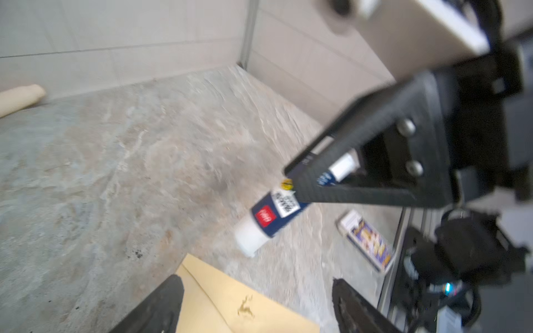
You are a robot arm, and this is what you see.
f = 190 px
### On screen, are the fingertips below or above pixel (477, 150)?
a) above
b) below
b)

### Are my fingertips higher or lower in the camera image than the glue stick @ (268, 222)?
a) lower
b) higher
a)

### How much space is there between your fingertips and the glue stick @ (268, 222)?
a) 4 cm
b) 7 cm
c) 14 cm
a)

